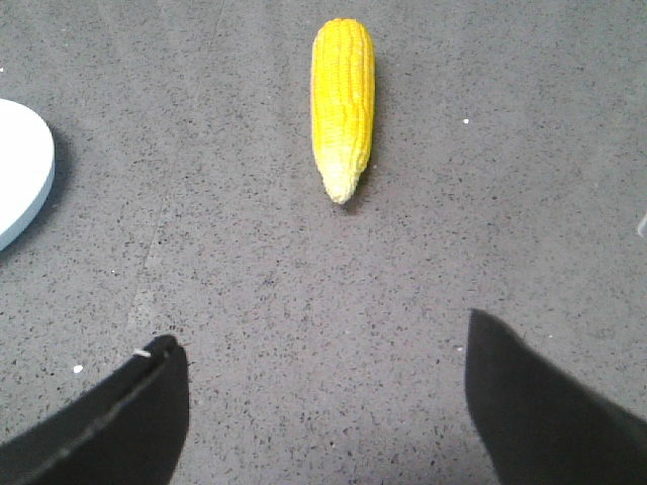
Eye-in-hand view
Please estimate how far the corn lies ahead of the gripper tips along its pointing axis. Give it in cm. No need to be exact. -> 28 centimetres
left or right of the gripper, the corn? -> right
